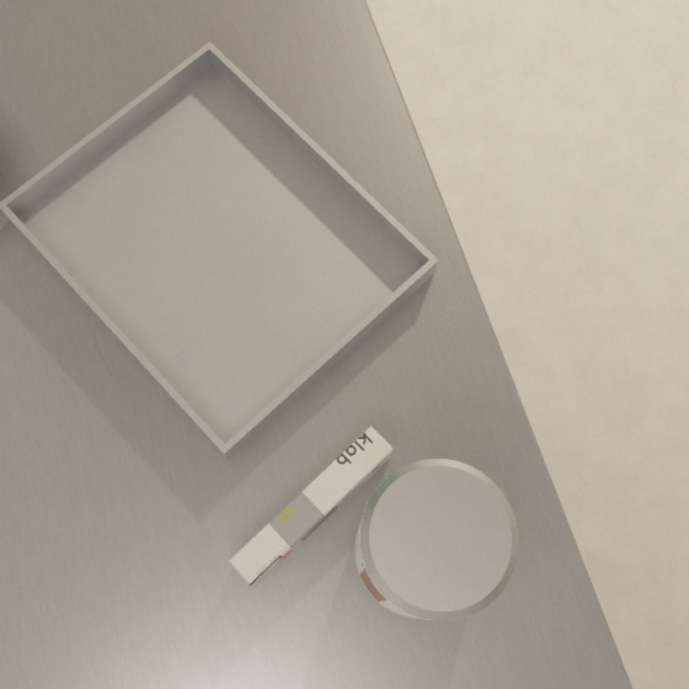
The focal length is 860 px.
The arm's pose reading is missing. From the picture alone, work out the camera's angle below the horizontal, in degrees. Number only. 73
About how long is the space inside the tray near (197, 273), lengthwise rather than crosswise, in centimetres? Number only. 20.7
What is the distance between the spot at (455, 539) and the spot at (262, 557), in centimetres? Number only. 12.5
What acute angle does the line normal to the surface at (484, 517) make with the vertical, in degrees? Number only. 0
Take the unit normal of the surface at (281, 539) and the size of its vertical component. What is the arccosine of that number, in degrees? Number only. 0
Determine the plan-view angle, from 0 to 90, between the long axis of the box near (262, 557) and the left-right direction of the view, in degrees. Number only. 44
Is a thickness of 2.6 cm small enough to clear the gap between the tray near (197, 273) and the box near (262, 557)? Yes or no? yes
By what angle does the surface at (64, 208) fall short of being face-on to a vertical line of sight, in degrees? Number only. 0
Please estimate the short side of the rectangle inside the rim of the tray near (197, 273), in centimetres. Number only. 16.7
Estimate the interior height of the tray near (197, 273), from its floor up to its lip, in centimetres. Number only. 1.7
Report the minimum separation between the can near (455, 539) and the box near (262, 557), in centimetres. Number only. 1.3
